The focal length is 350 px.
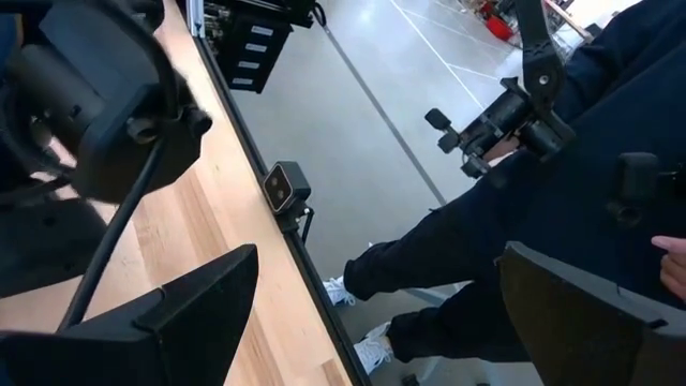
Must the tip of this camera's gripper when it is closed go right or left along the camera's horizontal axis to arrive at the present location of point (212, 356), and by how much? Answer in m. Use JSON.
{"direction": "left", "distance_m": 0.041}

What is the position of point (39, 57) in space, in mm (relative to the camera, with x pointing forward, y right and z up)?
(145, -130, 59)

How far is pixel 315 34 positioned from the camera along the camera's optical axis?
104.19 inches

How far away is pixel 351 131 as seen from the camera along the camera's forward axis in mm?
2107

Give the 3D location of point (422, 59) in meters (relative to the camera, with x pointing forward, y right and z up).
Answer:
(3.478, 0.772, 1.379)

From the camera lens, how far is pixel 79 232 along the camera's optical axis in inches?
7.93

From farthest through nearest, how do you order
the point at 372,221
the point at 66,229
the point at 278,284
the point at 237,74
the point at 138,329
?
the point at 372,221 > the point at 237,74 > the point at 278,284 > the point at 66,229 > the point at 138,329

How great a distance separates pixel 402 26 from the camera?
378.4cm

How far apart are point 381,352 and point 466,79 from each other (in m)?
3.178

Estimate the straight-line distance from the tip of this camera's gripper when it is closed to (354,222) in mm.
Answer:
1541

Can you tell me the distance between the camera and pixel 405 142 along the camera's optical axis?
234.6 cm

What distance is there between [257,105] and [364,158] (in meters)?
0.653

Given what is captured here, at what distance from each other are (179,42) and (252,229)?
0.323m

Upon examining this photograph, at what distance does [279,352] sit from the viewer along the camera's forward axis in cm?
31.5

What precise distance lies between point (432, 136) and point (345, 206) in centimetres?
123.2

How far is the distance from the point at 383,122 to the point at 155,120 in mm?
2284

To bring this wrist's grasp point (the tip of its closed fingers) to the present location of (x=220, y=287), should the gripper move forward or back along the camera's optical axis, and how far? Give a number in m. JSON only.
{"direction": "back", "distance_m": 0.028}

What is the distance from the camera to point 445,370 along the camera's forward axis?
1.374 meters

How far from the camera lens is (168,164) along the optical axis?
173mm

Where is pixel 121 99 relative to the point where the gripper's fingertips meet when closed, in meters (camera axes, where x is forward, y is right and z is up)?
(0.030, -0.101, 0.059)

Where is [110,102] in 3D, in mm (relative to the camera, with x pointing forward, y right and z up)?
(140, -96, 38)

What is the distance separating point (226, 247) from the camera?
1.152 ft

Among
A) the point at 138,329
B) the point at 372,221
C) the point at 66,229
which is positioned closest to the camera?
the point at 138,329

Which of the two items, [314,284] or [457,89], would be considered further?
[457,89]

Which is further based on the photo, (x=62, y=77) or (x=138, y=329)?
(x=62, y=77)

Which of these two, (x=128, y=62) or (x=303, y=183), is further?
(x=303, y=183)

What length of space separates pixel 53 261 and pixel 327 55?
2.588 meters
